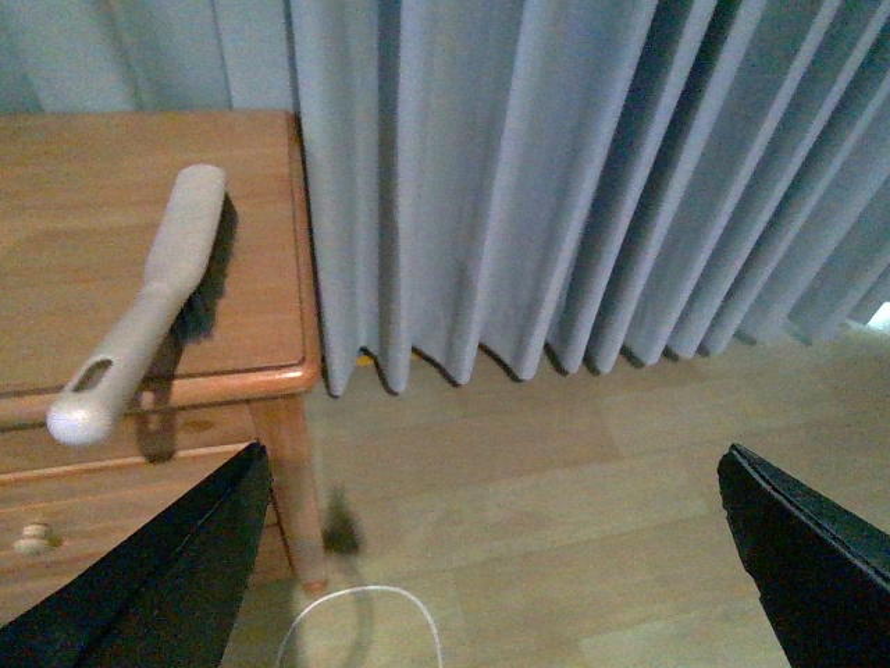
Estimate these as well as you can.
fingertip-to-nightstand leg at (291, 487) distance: 44.2 centimetres.
